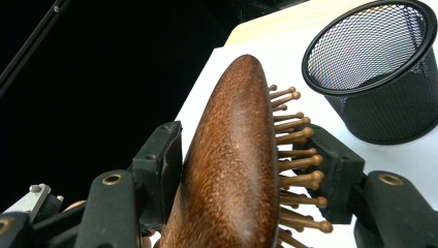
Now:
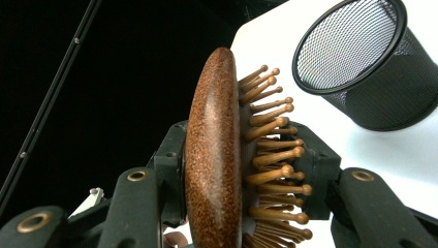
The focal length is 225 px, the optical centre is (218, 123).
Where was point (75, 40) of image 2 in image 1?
[55, 8]
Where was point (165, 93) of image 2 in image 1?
[147, 83]
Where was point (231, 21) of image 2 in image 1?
[224, 22]
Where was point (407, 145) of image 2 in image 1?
[404, 160]
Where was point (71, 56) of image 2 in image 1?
[48, 25]
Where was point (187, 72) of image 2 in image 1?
[172, 65]
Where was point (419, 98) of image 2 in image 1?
[424, 115]
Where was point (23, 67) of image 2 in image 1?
out of view
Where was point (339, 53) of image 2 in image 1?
[347, 59]
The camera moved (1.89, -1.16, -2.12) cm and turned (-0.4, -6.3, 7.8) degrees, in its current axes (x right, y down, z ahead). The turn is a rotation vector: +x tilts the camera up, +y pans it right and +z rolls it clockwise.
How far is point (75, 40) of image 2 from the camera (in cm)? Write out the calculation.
In image 1: (55, 8)
Lens distortion: small
Without the rotation = (55, 8) rotated by (0.4, 6.3, -7.8) degrees = (77, 34)
Disparity in y = 34 - 40 = -6 px, too small to triangulate
Estimated depth ≈ 100.5 cm
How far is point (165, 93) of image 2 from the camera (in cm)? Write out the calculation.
In image 1: (147, 83)
Lens distortion: small
Without the rotation = (147, 83) rotated by (0.4, 6.3, -7.8) degrees = (169, 91)
Disparity in x = 169 - 165 = 4 px, too small to triangulate
Estimated depth ≈ 128.7 cm
